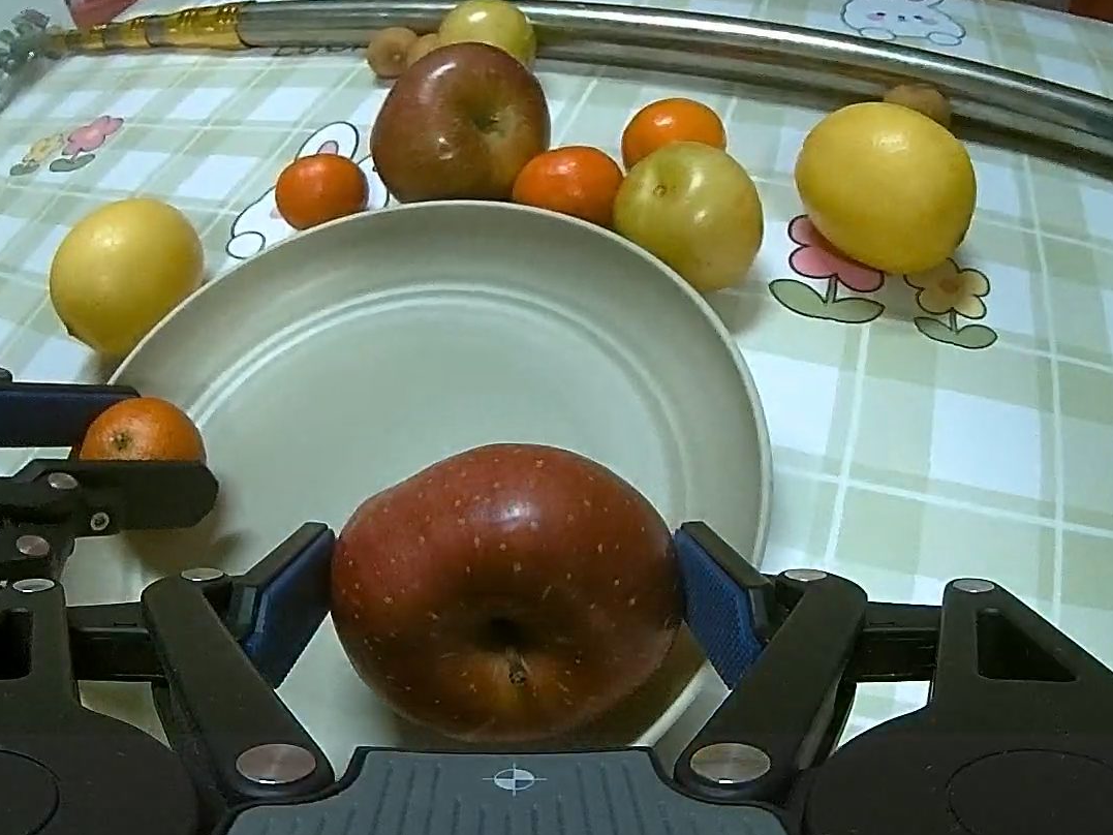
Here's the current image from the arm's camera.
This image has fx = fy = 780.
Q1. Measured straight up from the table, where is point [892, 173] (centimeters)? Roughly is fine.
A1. 4

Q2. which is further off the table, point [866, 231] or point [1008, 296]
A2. point [866, 231]

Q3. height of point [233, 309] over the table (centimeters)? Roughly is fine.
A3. 2

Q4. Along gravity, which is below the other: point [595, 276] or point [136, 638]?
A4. point [595, 276]

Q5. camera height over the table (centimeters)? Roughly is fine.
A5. 18

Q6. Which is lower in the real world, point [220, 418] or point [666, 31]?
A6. point [220, 418]

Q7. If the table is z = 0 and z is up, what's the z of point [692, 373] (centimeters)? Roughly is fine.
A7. 2

